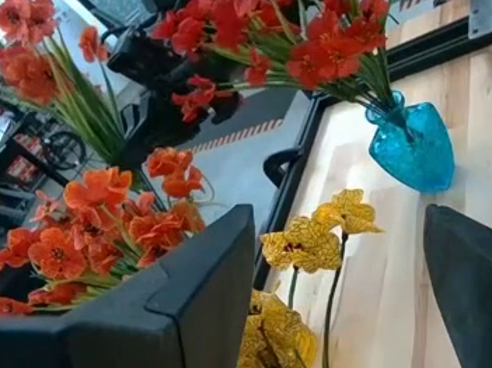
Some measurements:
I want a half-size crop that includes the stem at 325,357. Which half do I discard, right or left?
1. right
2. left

2

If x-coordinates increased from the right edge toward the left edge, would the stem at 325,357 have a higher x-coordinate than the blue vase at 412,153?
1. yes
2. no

1

